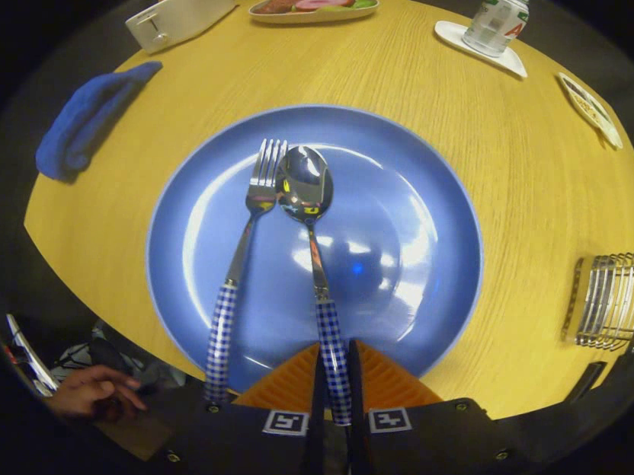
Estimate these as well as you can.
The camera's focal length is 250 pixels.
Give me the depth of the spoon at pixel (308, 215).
It's roughly 0.150 m from the lens.

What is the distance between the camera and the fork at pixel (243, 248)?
The camera is 0.148 m from the fork at pixel (243, 248).

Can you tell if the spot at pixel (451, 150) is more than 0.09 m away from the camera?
yes

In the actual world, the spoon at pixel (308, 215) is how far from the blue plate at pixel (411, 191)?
Around 0.068 m, point to point.

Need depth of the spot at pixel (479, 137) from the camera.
Somewhere near 0.161 m.

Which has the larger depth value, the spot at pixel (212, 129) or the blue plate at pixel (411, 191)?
The spot at pixel (212, 129) is the more distant one.

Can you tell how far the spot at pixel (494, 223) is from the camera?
Looks like 0.154 m.

